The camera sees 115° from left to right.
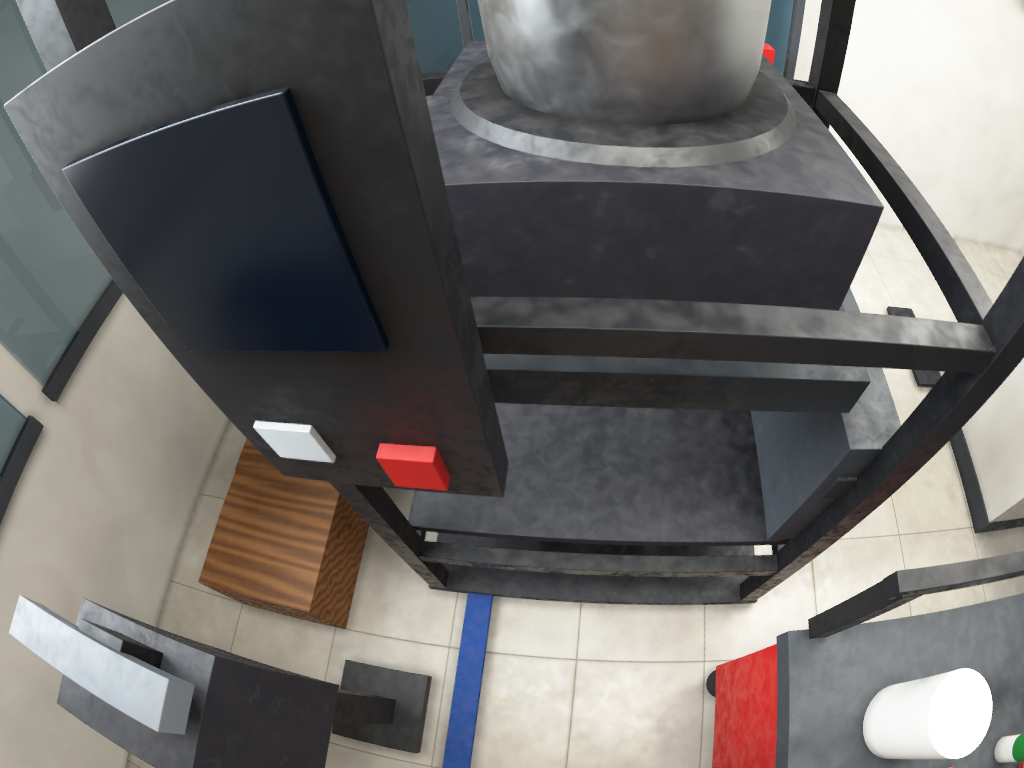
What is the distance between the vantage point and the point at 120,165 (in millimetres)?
349

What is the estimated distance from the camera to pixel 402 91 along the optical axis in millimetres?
329

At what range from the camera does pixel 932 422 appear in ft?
2.32

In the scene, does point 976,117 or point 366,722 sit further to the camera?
point 976,117

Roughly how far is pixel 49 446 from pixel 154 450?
24.68 inches

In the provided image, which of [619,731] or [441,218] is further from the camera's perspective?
[619,731]

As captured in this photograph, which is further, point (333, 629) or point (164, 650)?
point (333, 629)

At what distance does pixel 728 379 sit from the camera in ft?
2.56

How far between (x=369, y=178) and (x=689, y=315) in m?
0.43

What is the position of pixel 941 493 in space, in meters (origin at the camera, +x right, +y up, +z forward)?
(2.145, -0.547, 1.881)

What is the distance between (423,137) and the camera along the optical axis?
0.38 metres

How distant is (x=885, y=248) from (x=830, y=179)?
3315mm

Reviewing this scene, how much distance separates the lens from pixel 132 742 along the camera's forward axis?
0.52 metres

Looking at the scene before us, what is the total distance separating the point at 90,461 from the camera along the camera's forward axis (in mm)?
1624

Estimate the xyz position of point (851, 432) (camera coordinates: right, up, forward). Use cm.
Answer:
(72.1, -10.3, 91.8)

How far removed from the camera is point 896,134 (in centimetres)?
247.8

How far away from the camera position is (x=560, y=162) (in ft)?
2.13

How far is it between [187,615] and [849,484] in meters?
2.68

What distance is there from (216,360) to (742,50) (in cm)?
86.1

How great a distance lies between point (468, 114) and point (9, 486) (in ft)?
6.42

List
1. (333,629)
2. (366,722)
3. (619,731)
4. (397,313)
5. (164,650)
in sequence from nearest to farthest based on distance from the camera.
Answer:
(397,313) → (164,650) → (366,722) → (619,731) → (333,629)

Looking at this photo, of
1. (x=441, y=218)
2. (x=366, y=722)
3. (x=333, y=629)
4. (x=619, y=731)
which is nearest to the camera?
(x=441, y=218)

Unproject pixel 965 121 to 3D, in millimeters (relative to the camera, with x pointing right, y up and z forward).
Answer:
(3128, 1811, 2200)
